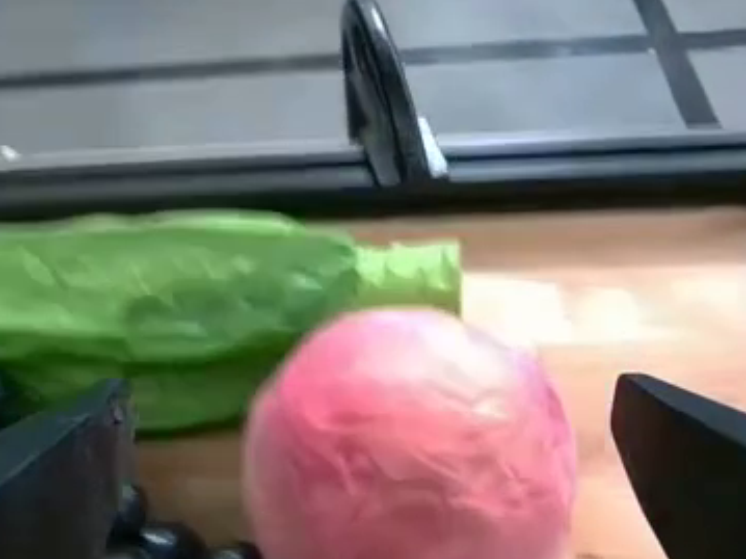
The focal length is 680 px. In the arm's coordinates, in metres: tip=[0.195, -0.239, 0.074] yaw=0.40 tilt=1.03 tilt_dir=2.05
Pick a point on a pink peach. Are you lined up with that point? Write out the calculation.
Pink peach: at (408, 485)
Going straight down, the gripper lands at: (390, 449)
Error right in the picture ≈ 0.002 m
Error up in the picture ≈ -0.005 m
Picture right, in the arm's axes = (cos(yaw), sin(yaw)) = (cos(0.40), sin(0.40)) = (0.921, 0.389)
Picture up, in the arm's axes = (-sin(yaw), cos(yaw)) = (-0.389, 0.921)
Move = error right × picture right + error up × picture up = 0.002 × (0.921, 0.389) + (-0.005) × (-0.389, 0.921) = (0.004, -0.004) m
Goal = tip + move = (0.195, -0.239) + (0.004, -0.004) = (0.199, -0.243) m
Length of the move = √(0.004² + (-0.004)²) = 0.006 m
Lined up (within 0.02 m)? 0.006 < 0.02, so yes
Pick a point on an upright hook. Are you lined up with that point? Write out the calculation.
Upright hook: at (379, 90)
Going straight down, the gripper lands at: (390, 449)
Error right in the picture ≈ 0.004 m
Error up in the picture ≈ 0.143 m
Picture right, in the arm's axes = (cos(yaw), sin(yaw)) = (cos(0.40), sin(0.40)) = (0.921, 0.389)
Picture up, in the arm's axes = (-sin(yaw), cos(yaw)) = (-0.389, 0.921)
Move = error right × picture right + error up × picture up = 0.004 × (0.921, 0.389) + 0.143 × (-0.389, 0.921) = (-0.052, 0.133) m
Goal = tip + move = (0.195, -0.239) + (-0.052, 0.133) = (0.143, -0.106) m
Length of the move = √((-0.052)² + 0.133²) = 0.143 m
Lined up (within 0.02 m)? 0.143 ≥ 0.02, so no
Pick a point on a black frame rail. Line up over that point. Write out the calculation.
Black frame rail: at (264, 175)
Going straight down, the gripper lands at: (390, 449)
Error right in the picture ≈ -0.041 m
Error up in the picture ≈ 0.130 m
Picture right, in the arm's axes = (cos(yaw), sin(yaw)) = (cos(0.40), sin(0.40)) = (0.921, 0.389)
Picture up, in the arm's axes = (-sin(yaw), cos(yaw)) = (-0.389, 0.921)
Move = error right × picture right + error up × picture up = -0.041 × (0.921, 0.389) + 0.130 × (-0.389, 0.921) = (-0.088, 0.104) m
Goal = tip + move = (0.195, -0.239) + (-0.088, 0.104) = (0.107, -0.135) m
Length of the move = √((-0.088)² + 0.104²) = 0.136 m
Lined up to begin with (within 0.02 m)? 0.136 ≥ 0.02, so no
